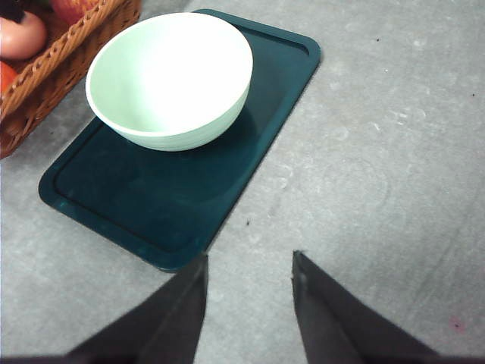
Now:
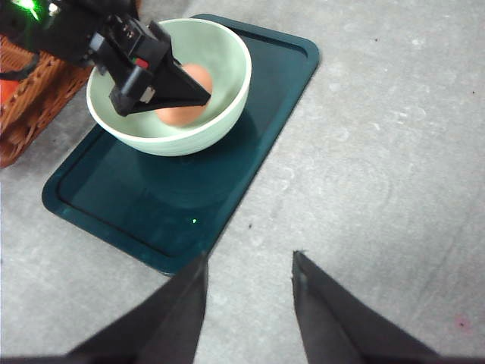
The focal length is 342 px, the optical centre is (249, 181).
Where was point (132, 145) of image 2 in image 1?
[130, 138]
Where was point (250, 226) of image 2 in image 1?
[248, 223]
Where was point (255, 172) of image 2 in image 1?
[253, 169]
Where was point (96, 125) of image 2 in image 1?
[95, 118]
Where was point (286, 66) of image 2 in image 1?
[287, 64]
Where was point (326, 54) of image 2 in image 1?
[328, 53]
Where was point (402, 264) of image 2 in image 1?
[398, 264]
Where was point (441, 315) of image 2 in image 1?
[436, 315]
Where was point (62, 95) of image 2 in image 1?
[61, 88]
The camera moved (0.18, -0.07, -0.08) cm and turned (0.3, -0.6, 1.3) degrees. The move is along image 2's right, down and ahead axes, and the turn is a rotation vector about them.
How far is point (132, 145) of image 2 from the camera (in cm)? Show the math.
Same point in image 1: (130, 138)
Lens distortion: small
With the camera's turn undone = (130, 138) rotated by (-0.3, 0.6, -1.3) degrees = (133, 143)
Shift in y = 143 − 145 = -2 px, too small to triangulate
Estimated depth ≈ 26.2 cm
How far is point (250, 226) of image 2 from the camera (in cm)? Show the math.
Same point in image 1: (248, 223)
Lens distortion: small
With the camera's turn undone = (248, 223) rotated by (-0.3, 0.6, -1.3) degrees = (253, 225)
Shift in x = 253 − 250 = 3 px, too small to triangulate
Estimated depth ≈ 27.3 cm
